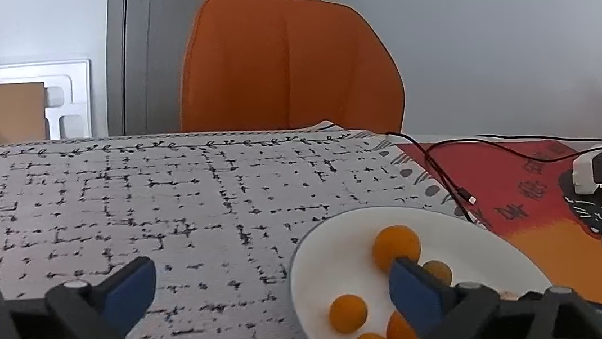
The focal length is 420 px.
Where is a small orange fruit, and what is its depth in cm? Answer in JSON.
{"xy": [398, 240], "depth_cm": 30.4}
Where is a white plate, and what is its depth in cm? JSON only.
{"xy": [333, 261], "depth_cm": 29.6}
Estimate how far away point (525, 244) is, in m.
0.389
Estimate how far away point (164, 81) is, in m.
1.665
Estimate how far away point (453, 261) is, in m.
0.318
